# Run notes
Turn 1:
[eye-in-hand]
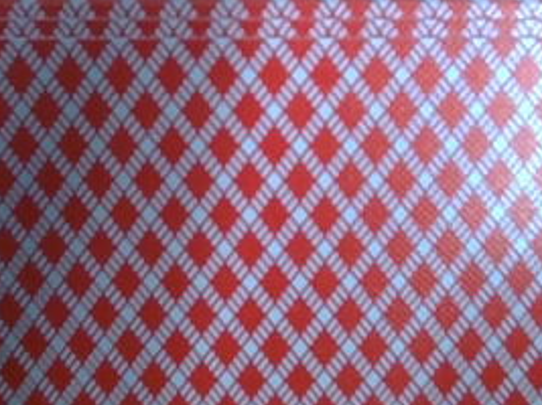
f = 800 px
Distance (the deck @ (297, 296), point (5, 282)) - 23 mm
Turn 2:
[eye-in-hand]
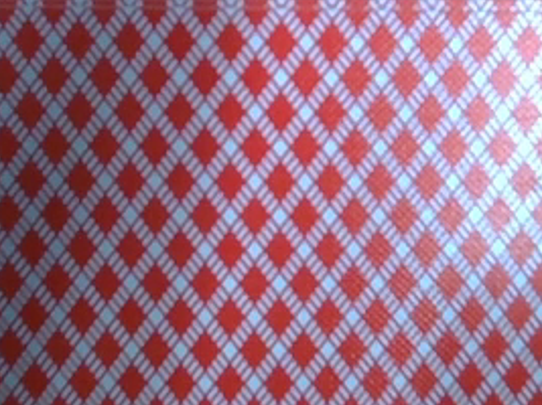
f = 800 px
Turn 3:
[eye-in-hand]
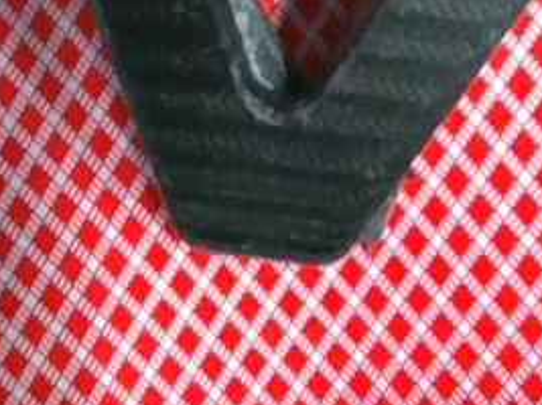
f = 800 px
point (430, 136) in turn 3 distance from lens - 61 mm
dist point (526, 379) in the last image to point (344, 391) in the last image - 16 mm
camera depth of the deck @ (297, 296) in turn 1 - 64 mm
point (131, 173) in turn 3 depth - 70 mm
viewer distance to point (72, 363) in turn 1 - 65 mm
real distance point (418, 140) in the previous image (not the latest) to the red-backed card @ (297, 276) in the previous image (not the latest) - 15 mm
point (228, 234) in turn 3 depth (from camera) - 67 mm
